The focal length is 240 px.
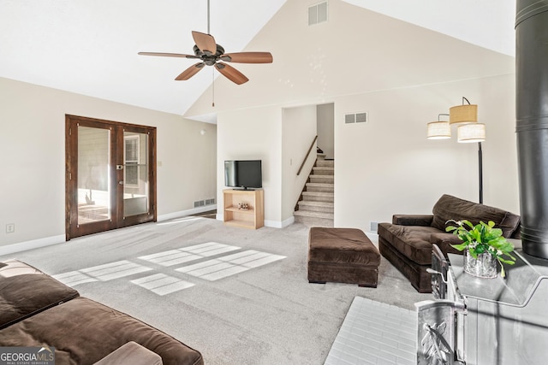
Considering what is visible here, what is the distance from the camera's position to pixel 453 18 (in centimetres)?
336

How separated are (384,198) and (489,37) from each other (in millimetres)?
2659

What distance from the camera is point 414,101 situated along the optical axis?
3.97m

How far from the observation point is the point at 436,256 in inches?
72.9

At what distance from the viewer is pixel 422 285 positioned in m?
2.54

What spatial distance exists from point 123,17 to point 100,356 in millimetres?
4351

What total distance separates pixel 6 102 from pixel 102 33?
1.83 metres

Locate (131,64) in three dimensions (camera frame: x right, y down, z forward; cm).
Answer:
(-258, -214, 442)

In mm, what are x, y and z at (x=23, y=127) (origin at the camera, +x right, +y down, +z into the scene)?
(-4019, -879, 3920)

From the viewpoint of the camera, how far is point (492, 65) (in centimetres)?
349

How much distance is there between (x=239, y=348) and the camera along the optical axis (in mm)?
1795

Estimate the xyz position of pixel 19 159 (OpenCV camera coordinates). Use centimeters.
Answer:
(-405, -37, 389)

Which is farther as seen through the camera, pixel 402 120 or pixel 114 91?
pixel 114 91

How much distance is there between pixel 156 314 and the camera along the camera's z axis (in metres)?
2.21

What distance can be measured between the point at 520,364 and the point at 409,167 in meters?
3.05

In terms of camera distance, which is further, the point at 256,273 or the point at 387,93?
the point at 387,93

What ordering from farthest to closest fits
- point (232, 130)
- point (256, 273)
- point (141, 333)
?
point (232, 130)
point (256, 273)
point (141, 333)

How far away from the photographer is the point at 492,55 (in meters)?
3.48

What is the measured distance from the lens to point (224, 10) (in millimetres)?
4371

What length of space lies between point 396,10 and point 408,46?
0.58 meters

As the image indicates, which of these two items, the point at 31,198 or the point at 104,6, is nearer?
the point at 104,6

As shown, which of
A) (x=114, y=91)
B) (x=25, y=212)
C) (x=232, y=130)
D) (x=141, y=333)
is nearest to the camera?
(x=141, y=333)

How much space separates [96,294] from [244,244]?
218 centimetres
